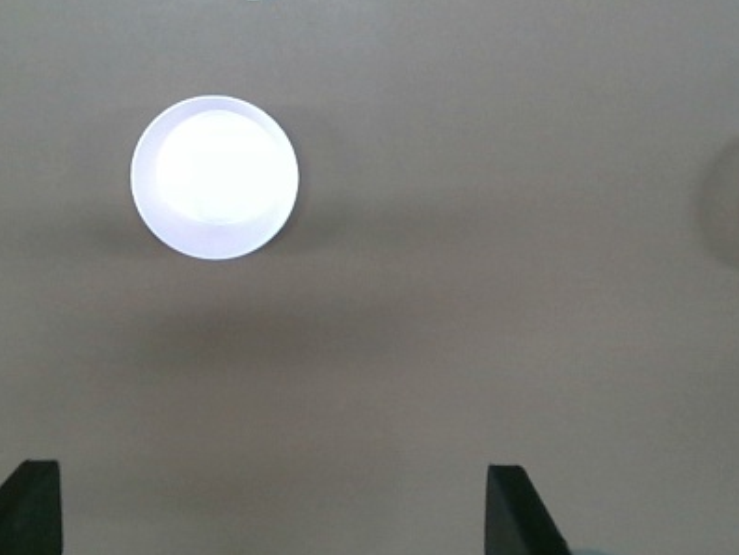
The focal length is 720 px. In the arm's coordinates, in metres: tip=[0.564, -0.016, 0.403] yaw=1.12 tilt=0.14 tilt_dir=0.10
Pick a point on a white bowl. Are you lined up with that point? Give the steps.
White bowl: at (214, 174)
Spot straight below the gripper: (269, 176)
Error right in the image ≈ -0.042 m
Error up in the image ≈ 0.003 m
Image right, in the arm's axes = (cos(yaw), sin(yaw)) = (cos(1.12), sin(1.12)) = (0.436, 0.900)
Image up, in the arm's axes = (-sin(yaw), cos(yaw)) = (-0.900, 0.436)
Move = error right · image right + error up · image up = -0.042 · (0.436, 0.900) + 0.003 · (-0.900, 0.436) = (-0.021, -0.036) m
Goal = tip + move = (0.564, -0.016) + (-0.021, -0.036) = (0.543, -0.052) m
Distance to move = √((-0.021)² + (-0.036)²) = 0.042 m
Lined up (within 0.02 m)? 0.042 ≥ 0.02, so no
